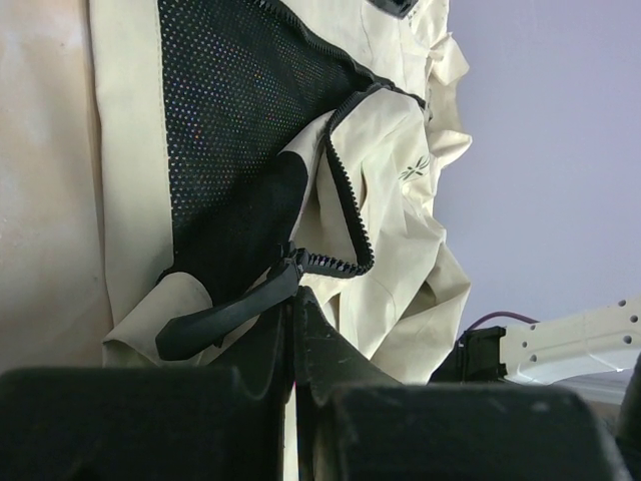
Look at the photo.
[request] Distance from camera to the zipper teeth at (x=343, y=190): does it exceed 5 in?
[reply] Yes.
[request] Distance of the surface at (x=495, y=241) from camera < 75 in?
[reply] Yes.
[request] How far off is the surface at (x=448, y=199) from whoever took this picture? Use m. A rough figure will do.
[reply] Roughly 0.83 m.
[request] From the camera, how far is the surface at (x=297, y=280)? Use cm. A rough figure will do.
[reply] Roughly 14 cm.
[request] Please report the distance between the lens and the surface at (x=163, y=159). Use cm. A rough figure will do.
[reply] Roughly 14 cm.
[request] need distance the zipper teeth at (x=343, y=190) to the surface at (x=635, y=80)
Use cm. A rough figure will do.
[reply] Roughly 67 cm.
